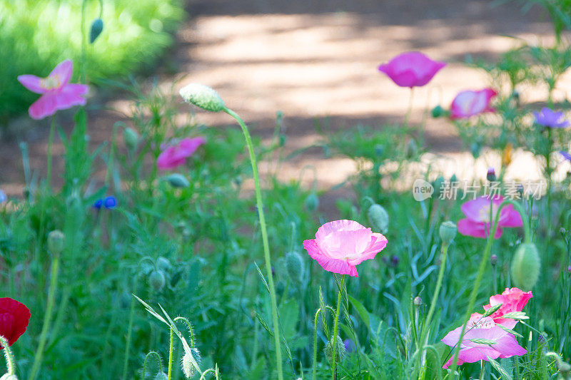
Estimate the camera's range to the pink petal with white edge at (329, 261).
(a) 592 millimeters (b) 420 millimeters (c) 835 millimeters (d) 298 millimeters
a
How far is the pink poppy flower at (344, 246) located from the seed pod at (525, 266)?
(a) 55 millimeters (b) 119 millimeters
b
Depth of the pink poppy flower at (344, 246) from the viewer?
(a) 1902 millimeters (b) 1067 millimeters (c) 3392 millimeters (d) 598 millimeters
d
I'm trying to tell which is farther from the camera, the surface at (193, 293) or the green stalk at (483, 268).
(a) the surface at (193, 293) (b) the green stalk at (483, 268)
a
